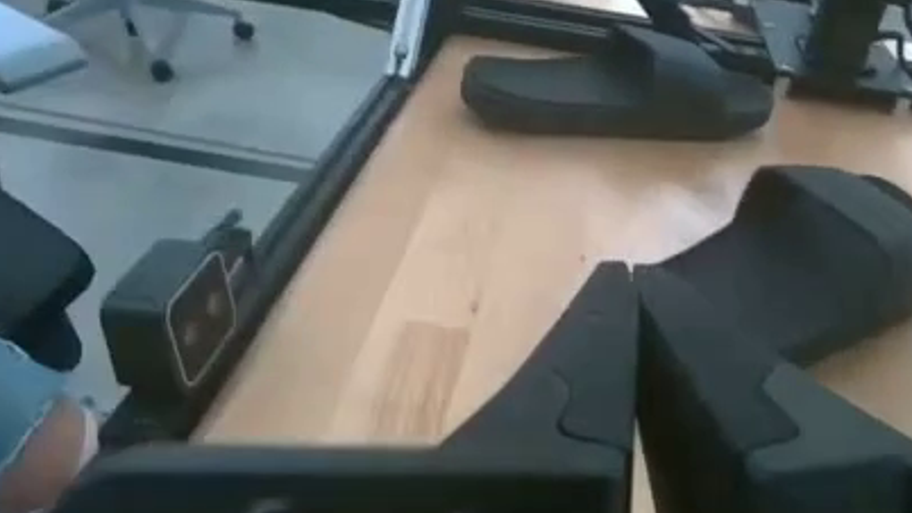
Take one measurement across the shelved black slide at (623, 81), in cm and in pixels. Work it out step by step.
Real span ≈ 23.6 cm
Endpoints: (464, 75), (770, 88)
Span in the image = √((770 − 464)² + (88 − 75)²) = 306 px
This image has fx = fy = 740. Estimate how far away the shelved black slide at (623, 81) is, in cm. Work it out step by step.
Depth = focal length × real span / span in the image = 740 × 23.6 / 306 = 57.1 cm
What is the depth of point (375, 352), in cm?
33.9
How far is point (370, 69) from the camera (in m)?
2.442
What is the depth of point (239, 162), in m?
1.901
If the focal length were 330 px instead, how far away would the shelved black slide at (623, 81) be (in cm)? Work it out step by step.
Depth = focal length × real span / span in the image = 330 × 23.6 / 306 = 25.5 cm
